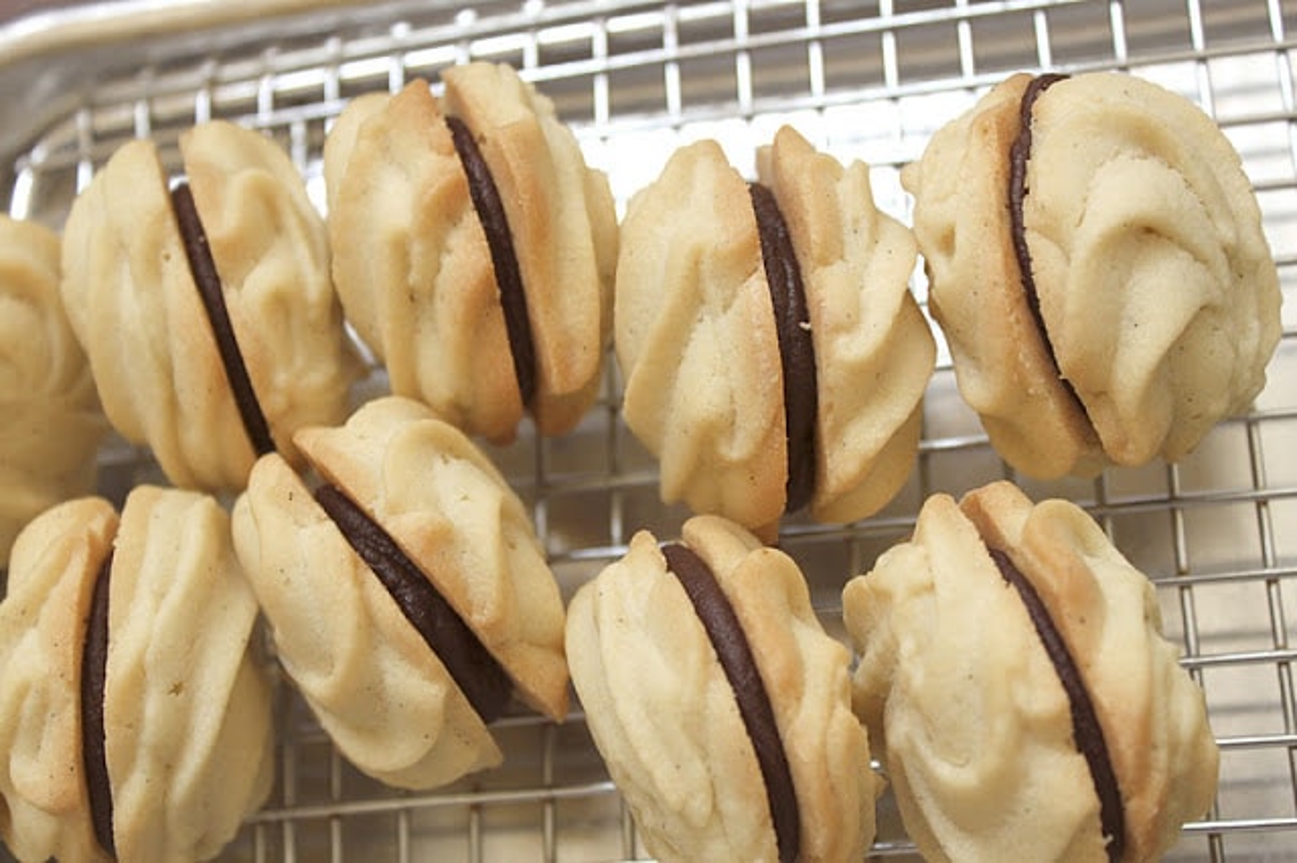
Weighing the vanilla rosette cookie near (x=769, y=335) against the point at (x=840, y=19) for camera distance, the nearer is the vanilla rosette cookie near (x=769, y=335).
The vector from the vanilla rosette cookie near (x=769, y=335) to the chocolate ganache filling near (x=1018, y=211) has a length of 3.5 centimetres.
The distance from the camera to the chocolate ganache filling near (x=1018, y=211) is 28.3 centimetres.
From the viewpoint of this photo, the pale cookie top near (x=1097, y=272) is 27.7 centimetres away.
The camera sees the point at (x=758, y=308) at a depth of 28.4 centimetres.
